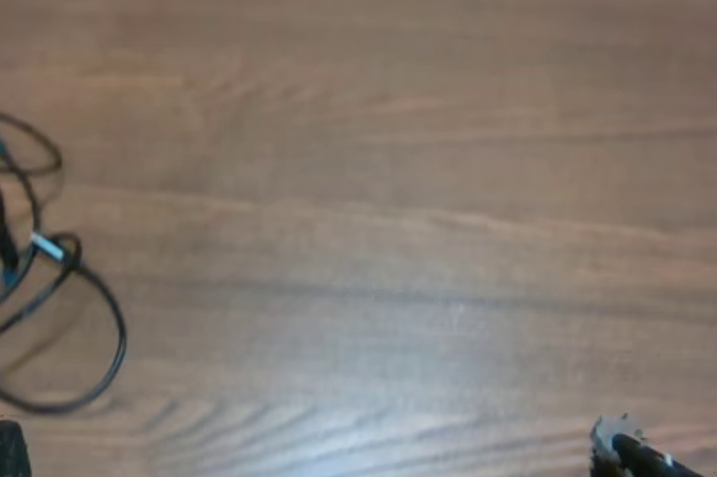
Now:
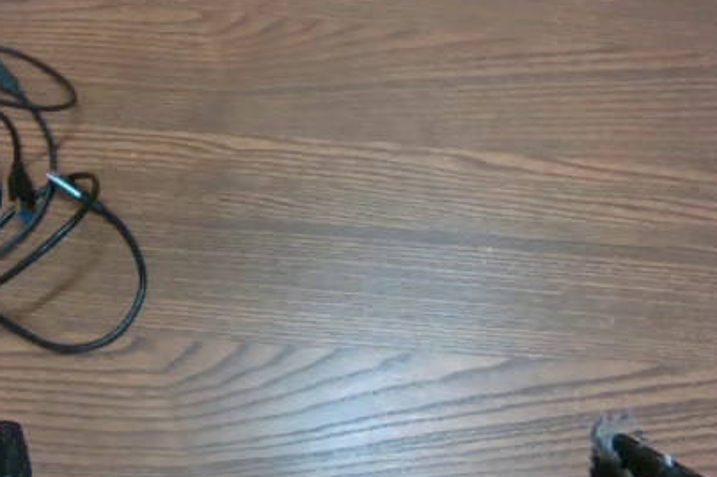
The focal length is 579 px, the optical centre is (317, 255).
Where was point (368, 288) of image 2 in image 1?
[343, 346]
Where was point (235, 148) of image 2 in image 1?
[215, 209]
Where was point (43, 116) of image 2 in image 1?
[28, 178]
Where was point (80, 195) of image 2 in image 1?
[63, 256]
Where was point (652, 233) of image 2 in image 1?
[615, 291]
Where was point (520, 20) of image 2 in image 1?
[487, 88]
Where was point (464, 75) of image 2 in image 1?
[434, 140]
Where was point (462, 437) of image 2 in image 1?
out of view
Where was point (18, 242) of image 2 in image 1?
[0, 302]
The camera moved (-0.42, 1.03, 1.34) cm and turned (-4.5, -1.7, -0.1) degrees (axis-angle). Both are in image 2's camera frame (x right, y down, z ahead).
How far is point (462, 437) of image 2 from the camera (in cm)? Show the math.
In image 1: out of view, so can't triangulate
Estimated depth ≈ 37.1 cm
